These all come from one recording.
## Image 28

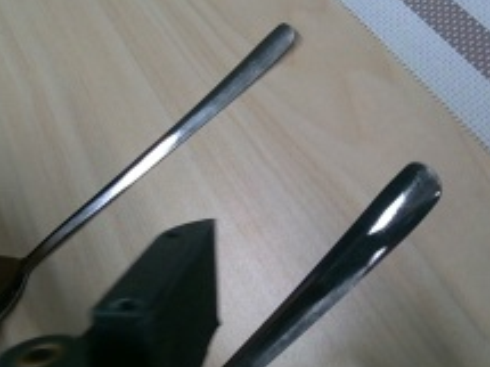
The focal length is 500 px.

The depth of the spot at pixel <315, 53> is 0.18 m.
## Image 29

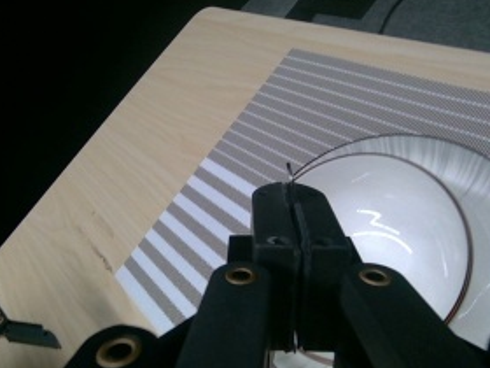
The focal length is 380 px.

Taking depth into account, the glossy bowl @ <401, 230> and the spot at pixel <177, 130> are 0.29 m apart.
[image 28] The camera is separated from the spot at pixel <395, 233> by 0.09 m.
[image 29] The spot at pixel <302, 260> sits 0.08 m from the camera.
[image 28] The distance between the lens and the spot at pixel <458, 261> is 0.13 m.
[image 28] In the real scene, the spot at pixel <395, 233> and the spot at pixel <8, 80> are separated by 0.21 m, point to point.
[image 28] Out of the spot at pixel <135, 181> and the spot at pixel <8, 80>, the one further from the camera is the spot at pixel <8, 80>.
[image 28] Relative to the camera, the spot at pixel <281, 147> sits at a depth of 0.17 m.
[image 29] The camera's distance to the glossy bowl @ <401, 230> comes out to 0.21 m.
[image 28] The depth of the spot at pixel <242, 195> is 0.17 m.
